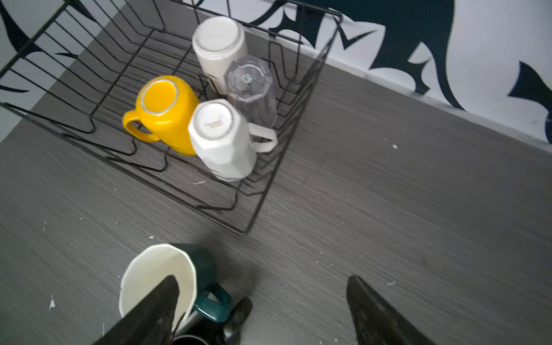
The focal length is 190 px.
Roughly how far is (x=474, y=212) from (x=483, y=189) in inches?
1.68

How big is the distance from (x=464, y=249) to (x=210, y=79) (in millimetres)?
464

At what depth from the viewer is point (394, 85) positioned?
1.332 feet

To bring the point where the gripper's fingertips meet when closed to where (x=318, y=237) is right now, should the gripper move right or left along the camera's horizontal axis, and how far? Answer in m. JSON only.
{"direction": "right", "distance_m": 0.086}

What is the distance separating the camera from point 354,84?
1.291ft

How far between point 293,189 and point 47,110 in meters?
0.54

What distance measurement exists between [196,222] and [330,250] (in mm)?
225

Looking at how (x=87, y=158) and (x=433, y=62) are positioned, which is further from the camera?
(x=87, y=158)

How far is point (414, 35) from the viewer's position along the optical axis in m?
0.33

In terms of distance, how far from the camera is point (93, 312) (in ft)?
0.98

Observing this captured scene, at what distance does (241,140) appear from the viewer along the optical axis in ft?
0.74

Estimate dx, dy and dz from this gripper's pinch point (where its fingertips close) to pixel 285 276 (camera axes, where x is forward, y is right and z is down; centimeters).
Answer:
(20.5, 3.0, 9.8)

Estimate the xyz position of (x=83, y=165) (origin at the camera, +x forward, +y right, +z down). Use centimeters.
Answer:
(37.0, -34.8, -1.5)

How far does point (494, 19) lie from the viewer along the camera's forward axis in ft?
0.89

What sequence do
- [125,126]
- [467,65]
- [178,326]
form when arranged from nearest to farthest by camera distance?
[178,326]
[125,126]
[467,65]

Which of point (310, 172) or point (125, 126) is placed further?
point (310, 172)

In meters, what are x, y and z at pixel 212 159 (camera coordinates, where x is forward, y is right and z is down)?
(0.226, -0.062, -0.016)

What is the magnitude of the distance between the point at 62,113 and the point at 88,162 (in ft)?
0.46

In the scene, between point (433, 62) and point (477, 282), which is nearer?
point (477, 282)

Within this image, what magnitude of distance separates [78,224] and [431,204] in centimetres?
60.3

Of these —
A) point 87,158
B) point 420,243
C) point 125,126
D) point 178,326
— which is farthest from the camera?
point 87,158

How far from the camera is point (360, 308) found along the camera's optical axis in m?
0.08

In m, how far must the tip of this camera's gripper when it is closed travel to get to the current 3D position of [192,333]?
0.17

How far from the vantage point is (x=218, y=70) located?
298 mm

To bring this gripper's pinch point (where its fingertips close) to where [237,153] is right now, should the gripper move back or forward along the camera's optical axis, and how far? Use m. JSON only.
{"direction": "forward", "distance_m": 0.138}

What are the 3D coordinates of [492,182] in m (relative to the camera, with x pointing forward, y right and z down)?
(0.322, 0.378, 0.013)

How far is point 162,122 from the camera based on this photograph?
0.790ft
